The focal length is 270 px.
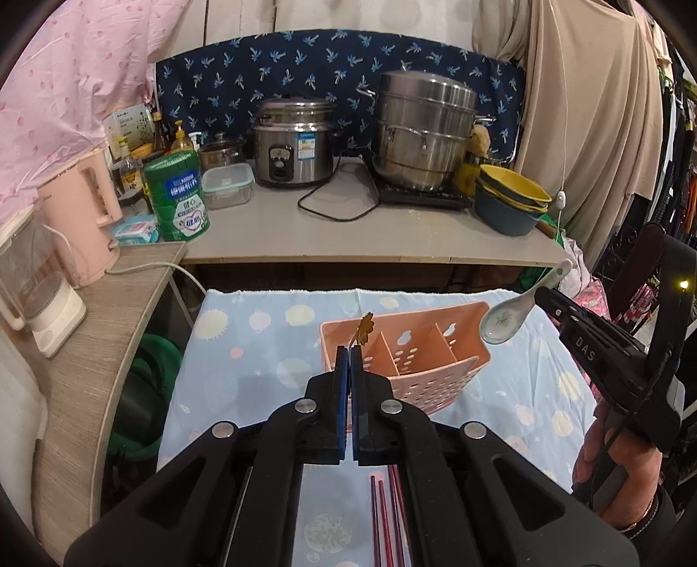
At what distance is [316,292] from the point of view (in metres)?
0.466

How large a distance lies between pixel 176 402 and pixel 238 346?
12.6 centimetres

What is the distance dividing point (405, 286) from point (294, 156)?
1.542 feet

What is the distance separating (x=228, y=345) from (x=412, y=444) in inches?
14.20

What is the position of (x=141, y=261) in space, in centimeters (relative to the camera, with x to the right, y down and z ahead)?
(-41.7, -4.3, 42.0)

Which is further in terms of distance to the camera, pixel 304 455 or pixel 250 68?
pixel 250 68

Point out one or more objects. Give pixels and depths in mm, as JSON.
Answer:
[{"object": "pink caddy", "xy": [417, 349], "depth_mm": 302}]

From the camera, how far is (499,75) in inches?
26.80

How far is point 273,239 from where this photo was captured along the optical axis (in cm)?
54.9

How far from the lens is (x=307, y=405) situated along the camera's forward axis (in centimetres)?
7.7

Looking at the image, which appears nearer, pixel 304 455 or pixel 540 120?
pixel 304 455

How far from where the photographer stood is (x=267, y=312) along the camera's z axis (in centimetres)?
41.8

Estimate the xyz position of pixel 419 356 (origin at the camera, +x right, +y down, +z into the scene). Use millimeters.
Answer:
(85, 89, 309)

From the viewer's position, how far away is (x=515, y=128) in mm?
774

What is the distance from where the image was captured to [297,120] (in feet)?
1.995

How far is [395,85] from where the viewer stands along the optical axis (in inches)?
20.63

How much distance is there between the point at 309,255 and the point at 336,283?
16.1cm

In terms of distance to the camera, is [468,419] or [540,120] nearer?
[468,419]
